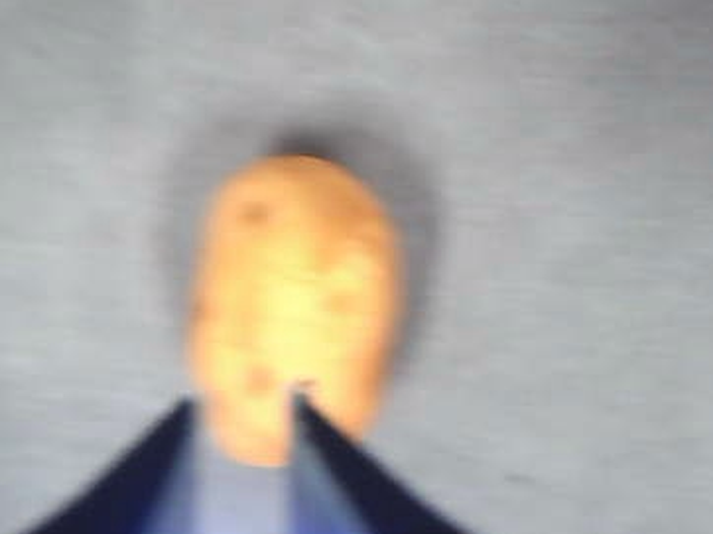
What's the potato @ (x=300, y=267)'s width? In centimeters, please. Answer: 6.2 cm or so.
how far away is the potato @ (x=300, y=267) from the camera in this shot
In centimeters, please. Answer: Roughly 25.3 cm from the viewpoint.
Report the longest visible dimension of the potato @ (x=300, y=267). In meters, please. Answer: Around 0.093 m long.
